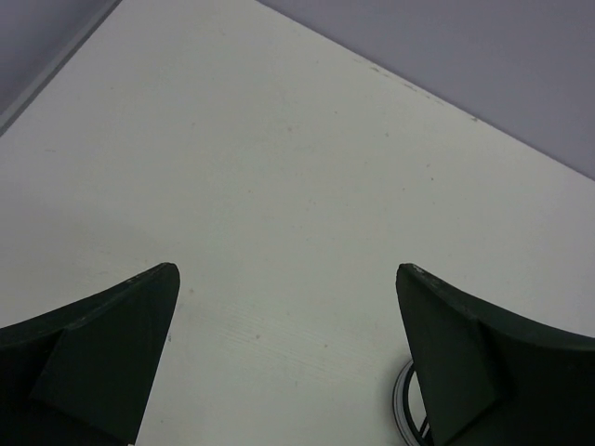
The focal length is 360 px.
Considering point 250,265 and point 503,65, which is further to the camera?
point 503,65

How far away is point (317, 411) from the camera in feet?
1.333

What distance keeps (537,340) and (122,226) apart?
1.398 feet

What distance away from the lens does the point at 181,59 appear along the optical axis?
52.4cm

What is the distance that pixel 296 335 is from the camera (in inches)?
16.94

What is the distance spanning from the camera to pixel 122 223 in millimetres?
413

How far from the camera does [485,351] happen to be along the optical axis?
0.078 metres

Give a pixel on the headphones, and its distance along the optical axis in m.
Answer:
(405,409), 0.430 m

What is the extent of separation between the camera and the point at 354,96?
60.9 cm

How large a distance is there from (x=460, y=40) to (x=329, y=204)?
15.53 inches

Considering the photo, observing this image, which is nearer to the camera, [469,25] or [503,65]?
[469,25]

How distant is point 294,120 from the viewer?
549mm

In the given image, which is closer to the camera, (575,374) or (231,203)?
(575,374)

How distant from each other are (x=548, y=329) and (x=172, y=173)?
0.443 meters

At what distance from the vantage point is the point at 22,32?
445 mm

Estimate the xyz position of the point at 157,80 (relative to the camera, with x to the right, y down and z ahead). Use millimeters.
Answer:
(-197, -204, 498)

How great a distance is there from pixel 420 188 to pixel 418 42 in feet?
0.916

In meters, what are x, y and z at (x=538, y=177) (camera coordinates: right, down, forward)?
(0.458, -0.096, 0.689)
